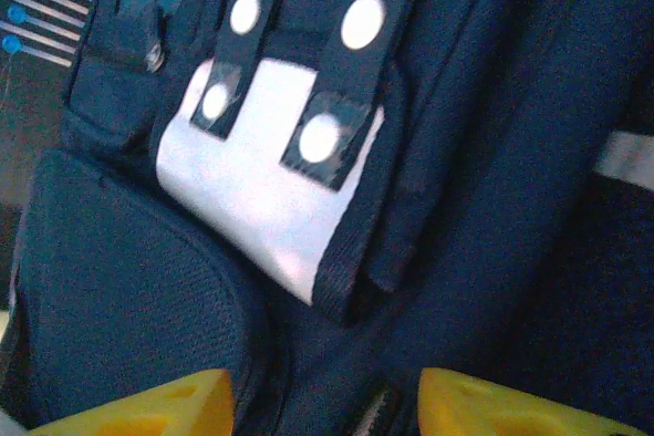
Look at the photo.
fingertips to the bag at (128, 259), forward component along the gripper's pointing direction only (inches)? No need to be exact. around 3 in
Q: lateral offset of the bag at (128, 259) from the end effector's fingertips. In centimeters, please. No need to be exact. left 7 cm
